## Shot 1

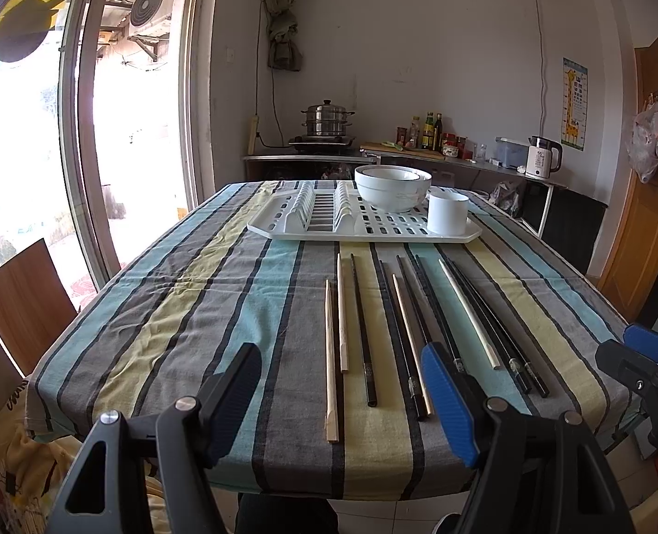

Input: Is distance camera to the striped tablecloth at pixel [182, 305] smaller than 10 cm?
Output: No.
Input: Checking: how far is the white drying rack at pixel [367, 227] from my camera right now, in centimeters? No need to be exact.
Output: Approx. 47 cm.
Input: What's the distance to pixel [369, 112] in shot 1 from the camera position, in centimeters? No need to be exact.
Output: Approx. 164 cm.
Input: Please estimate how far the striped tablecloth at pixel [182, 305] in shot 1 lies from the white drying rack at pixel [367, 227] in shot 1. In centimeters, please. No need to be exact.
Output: Approx. 31 cm.
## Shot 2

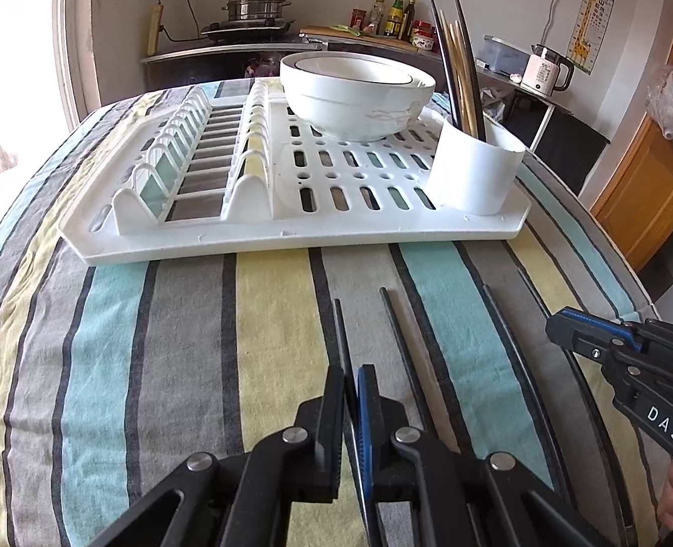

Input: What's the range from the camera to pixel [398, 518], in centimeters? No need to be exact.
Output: Approx. 10 cm.
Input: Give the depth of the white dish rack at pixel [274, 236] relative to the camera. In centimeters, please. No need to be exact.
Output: Approx. 17 cm.
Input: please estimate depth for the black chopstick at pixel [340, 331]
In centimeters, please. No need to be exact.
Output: Approx. 15 cm.
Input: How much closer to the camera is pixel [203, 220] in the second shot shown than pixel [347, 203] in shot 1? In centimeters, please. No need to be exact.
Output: 34 cm.
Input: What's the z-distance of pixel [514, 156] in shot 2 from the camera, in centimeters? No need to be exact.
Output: Approx. 18 cm.
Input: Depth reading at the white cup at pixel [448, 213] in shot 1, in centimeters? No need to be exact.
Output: Approx. 41 cm.
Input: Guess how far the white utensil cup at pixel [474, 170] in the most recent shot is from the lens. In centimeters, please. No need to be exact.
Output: Approx. 20 cm.
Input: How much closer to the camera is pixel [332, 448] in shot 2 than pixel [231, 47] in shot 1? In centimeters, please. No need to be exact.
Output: 99 cm.
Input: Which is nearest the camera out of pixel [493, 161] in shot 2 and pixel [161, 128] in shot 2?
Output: Pixel [493, 161] in shot 2.
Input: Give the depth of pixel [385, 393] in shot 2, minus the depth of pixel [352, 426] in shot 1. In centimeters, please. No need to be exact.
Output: -3 cm.
